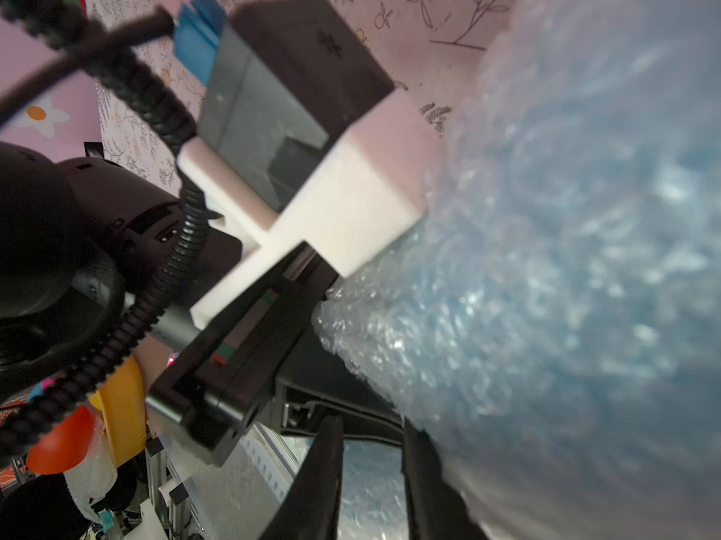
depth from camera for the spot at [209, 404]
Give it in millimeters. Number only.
95

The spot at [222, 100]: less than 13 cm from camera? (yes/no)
Yes

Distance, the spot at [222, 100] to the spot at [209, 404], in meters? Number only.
0.080

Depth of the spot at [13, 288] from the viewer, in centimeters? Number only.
10.3

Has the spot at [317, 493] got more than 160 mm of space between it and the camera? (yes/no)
No

